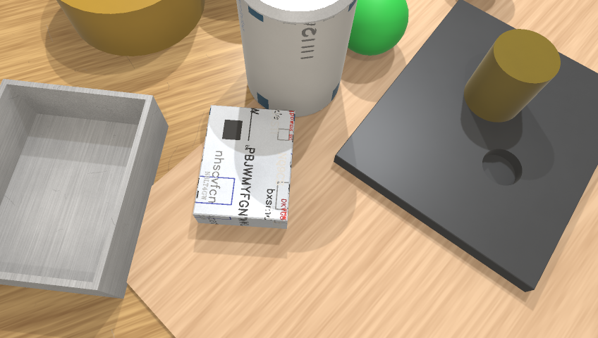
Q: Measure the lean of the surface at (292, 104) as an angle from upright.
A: 0 degrees
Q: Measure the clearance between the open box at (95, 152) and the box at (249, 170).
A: 3.5cm
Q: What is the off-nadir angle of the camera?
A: 23 degrees
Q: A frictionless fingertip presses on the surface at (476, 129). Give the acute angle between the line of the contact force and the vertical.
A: 0 degrees
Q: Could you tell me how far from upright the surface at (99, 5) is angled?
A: 90 degrees
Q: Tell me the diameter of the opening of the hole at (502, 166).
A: 2.9cm
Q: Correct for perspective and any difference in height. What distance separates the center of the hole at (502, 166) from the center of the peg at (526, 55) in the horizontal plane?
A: 5.9cm
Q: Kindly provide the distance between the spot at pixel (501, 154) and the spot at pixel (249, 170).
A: 18.6cm
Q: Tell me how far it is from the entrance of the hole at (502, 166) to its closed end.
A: 1.0cm
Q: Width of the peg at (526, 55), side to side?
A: 4.4cm
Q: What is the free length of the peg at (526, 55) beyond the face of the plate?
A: 5.1cm
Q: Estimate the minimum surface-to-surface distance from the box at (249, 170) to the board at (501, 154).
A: 3.1cm
